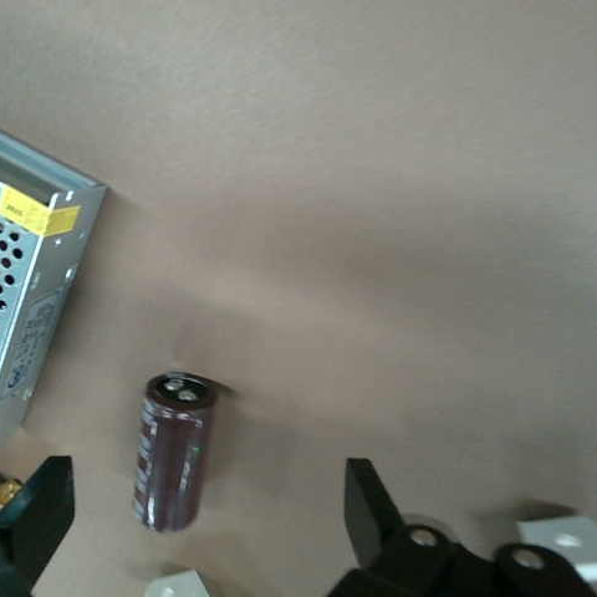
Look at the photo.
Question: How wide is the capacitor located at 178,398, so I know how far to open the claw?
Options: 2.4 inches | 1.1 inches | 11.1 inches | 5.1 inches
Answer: 1.1 inches

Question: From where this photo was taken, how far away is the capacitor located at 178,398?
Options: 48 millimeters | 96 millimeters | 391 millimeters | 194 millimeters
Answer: 194 millimeters

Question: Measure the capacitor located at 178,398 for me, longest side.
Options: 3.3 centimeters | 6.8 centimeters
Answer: 6.8 centimeters

